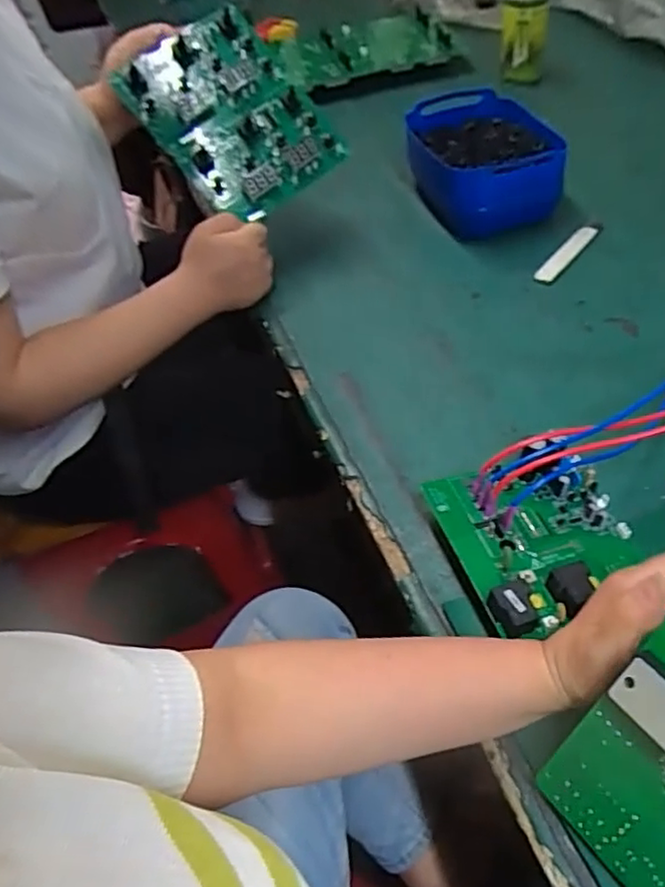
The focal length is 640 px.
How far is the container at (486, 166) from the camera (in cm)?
79.0
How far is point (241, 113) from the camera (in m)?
0.685
